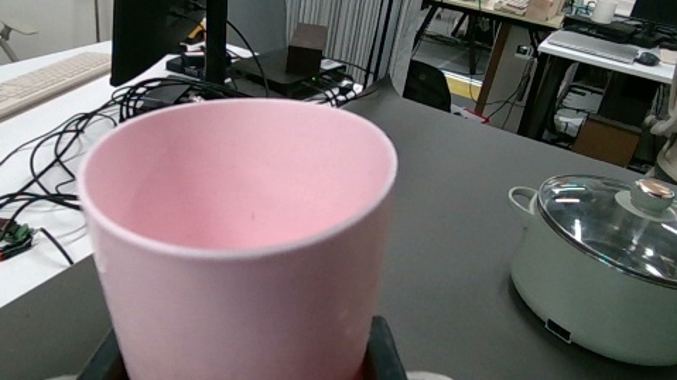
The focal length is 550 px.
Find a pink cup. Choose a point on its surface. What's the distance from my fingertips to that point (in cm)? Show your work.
Where the fingertips would meet: at (253, 366), depth ~ 16.4 cm
Pink cup: at (236, 214), depth ~ 15.9 cm
Ahead = object depth - fingertip depth = 15.9 - 16.4 = -0.5 cm
Right of the fingertips ~ -0.4 cm
Down from the fingertips ~ -4.6 cm
Straight-line distance = sqrt(ahead**2 + right**2 + down**2) = sqrt((-0.5)**2 + (-0.4)**2 + (-4.6)**2) = 4.6 cm
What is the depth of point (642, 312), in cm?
59.9
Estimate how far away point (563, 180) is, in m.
0.750
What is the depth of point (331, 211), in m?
0.150
